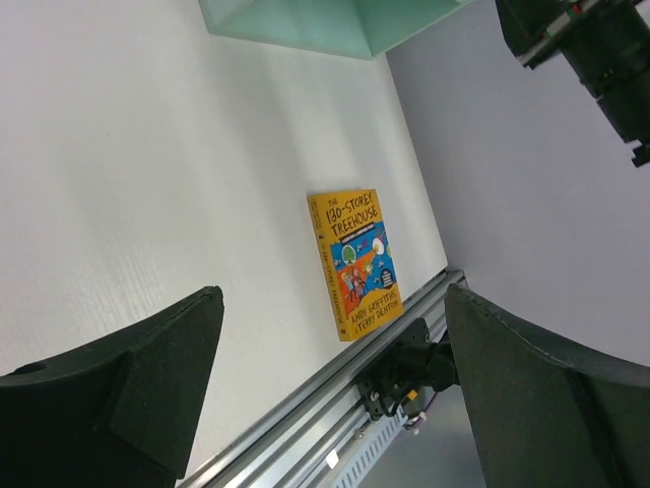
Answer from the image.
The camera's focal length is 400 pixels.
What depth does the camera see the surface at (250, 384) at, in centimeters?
41.8

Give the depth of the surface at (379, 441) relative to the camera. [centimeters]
55.2

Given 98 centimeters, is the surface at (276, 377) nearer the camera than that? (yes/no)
yes

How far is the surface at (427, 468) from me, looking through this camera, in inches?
24.7

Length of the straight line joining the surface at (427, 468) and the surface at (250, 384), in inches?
14.9

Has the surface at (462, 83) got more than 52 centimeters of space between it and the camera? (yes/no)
yes

